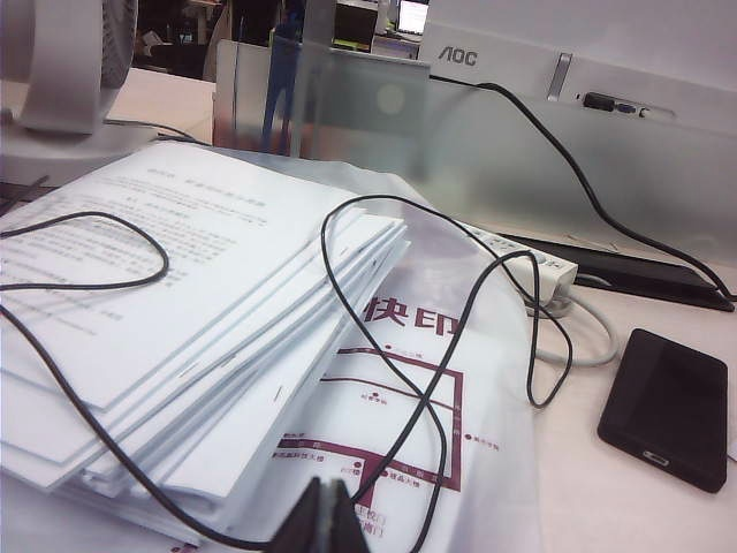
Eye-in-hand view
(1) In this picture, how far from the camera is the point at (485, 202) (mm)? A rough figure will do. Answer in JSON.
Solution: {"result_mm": 699}
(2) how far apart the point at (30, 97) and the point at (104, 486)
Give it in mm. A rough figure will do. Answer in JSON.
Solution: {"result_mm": 448}
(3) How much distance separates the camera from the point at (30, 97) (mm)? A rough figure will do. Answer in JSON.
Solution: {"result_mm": 489}
